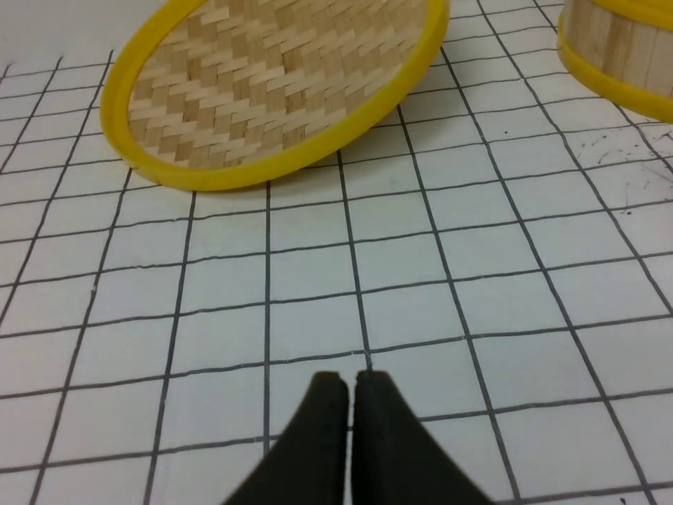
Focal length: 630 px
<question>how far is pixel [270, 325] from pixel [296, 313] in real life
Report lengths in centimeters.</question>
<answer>Around 1.5 centimeters.</answer>
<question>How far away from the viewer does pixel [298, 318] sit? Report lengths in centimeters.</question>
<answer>31.5 centimeters.</answer>
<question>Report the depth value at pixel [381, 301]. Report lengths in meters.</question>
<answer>About 0.318 meters from the camera.</answer>
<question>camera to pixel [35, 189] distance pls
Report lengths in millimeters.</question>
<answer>425 millimeters or so.</answer>
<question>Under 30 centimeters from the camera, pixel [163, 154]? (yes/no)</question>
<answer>No</answer>
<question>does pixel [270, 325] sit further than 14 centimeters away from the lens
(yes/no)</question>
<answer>Yes</answer>
